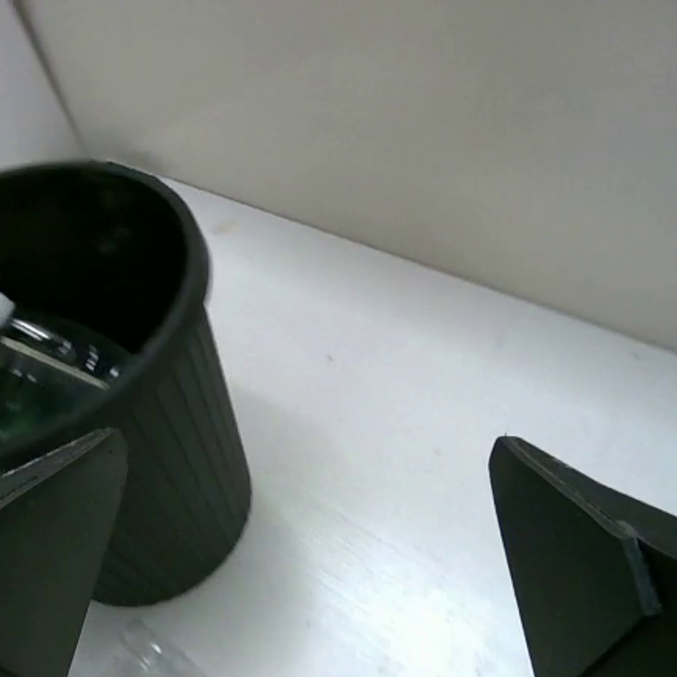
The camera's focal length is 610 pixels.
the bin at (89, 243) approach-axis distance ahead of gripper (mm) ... 272
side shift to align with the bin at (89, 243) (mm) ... left 169
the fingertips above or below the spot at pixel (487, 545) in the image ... above
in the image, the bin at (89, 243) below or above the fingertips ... above
